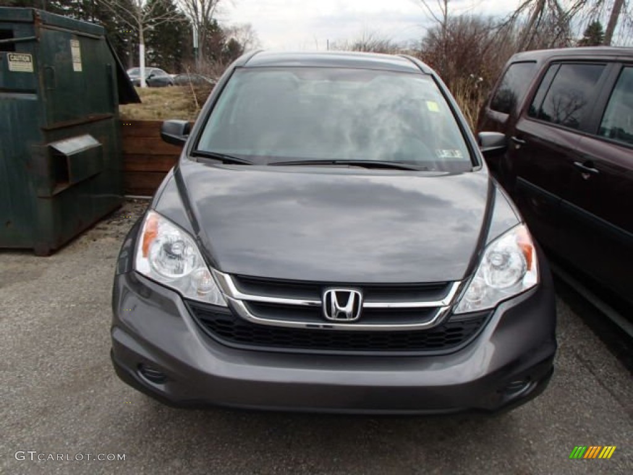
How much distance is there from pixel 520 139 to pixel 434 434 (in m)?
2.94

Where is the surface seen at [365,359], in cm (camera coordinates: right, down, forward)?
(17, 43, 181)

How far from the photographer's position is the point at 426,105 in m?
3.00

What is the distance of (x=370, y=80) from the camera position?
3.06 m

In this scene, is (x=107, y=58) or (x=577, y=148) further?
(x=107, y=58)

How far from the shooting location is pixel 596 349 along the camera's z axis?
3234 millimetres

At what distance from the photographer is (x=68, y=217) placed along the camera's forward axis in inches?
182

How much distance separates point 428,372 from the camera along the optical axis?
5.85 feet

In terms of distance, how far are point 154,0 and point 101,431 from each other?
33247 millimetres

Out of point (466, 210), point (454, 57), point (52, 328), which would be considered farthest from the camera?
point (454, 57)

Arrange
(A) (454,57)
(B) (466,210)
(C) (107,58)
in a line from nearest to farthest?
(B) (466,210) < (C) (107,58) < (A) (454,57)

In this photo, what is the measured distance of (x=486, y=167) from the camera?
2.72 meters

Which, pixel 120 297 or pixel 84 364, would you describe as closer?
pixel 120 297

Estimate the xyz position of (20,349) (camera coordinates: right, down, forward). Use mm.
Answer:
(-1719, 647, 2973)

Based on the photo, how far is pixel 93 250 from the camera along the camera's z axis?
4.64 meters

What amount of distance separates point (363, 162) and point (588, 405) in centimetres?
170

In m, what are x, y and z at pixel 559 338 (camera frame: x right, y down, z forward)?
(1.59, 0.66, 3.35)

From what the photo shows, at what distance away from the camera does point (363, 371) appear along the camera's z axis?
1.78 metres

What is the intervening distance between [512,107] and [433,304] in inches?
139

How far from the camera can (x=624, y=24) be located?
1034cm

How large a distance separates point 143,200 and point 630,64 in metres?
5.15

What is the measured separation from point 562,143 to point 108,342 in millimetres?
3403

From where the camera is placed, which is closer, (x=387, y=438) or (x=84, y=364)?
(x=387, y=438)
